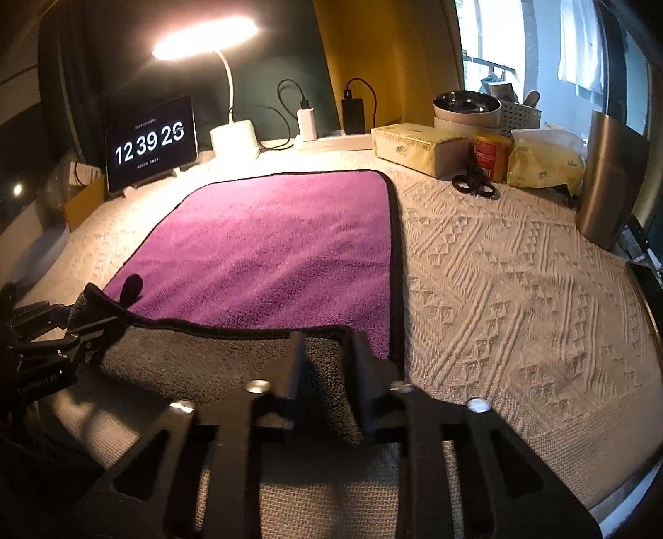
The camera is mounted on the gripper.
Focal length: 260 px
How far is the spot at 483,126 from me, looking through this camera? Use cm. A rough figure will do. 28
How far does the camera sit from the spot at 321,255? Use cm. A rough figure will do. 20
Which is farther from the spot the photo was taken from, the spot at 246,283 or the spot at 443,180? spot at 443,180
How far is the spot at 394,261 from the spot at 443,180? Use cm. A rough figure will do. 19
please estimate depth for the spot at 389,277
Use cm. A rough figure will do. 17
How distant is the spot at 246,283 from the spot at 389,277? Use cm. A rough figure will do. 10
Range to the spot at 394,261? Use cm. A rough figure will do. 19
